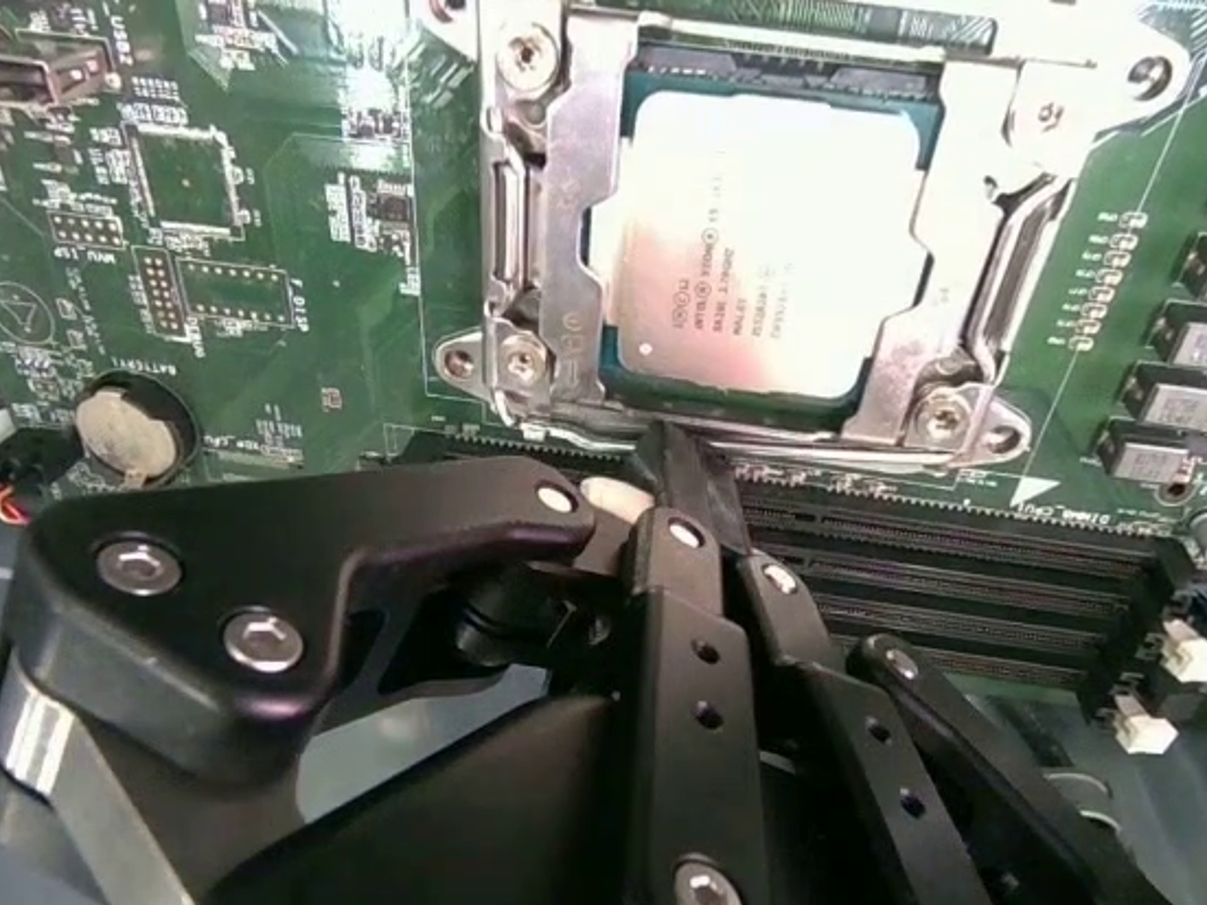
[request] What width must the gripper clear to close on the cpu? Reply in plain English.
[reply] That'd be about 45 mm.
